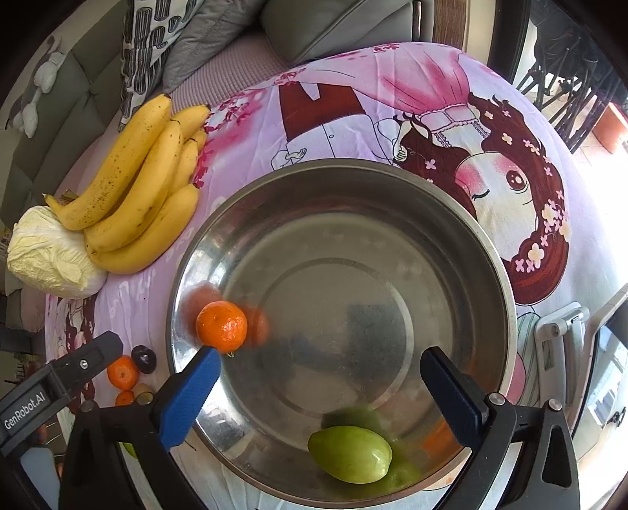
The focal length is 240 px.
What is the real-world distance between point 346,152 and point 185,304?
18.0 cm

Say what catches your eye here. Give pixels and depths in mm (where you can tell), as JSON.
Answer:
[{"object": "white stand", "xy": [565, 334]}, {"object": "steel bowl", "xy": [393, 173], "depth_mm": 136}]

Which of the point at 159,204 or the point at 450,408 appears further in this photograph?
the point at 159,204

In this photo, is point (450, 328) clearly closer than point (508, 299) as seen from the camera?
No

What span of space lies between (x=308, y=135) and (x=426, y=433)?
264 mm

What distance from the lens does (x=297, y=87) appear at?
0.222 m

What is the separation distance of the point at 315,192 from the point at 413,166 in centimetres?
8.1

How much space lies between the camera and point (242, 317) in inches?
6.39

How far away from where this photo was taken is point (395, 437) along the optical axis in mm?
135

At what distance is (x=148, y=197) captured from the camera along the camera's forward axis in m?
0.173

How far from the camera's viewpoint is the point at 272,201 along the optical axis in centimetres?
16.7

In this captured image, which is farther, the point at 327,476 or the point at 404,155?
the point at 404,155

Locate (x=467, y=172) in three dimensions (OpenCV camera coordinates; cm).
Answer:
(11.7, -8.2, 14.9)

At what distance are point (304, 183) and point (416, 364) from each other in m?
0.145

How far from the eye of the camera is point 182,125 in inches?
7.07

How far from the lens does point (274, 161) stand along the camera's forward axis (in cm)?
20.1

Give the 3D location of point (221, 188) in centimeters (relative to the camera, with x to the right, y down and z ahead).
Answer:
(-9.6, -8.6, 21.2)

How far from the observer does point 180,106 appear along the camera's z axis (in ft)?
0.950
